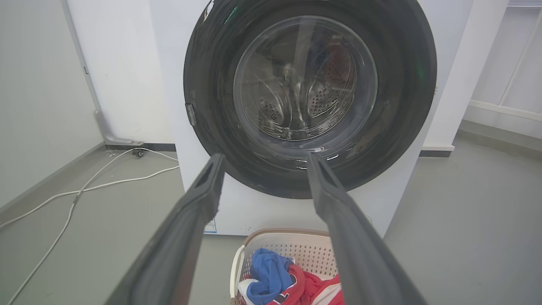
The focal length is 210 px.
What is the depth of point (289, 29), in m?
0.404
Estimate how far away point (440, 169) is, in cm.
105.9
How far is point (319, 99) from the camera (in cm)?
50.4
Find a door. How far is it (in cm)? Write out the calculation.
Location: (406, 85)
Edge pixels: (184, 99), (432, 99)
Size in the image = 432 - 184 = 248 px
Physical size: about 49.0 cm
Distance from the camera = focal length * physical size / size in the image = 210 * 49.0 / 248 = 41.5 cm
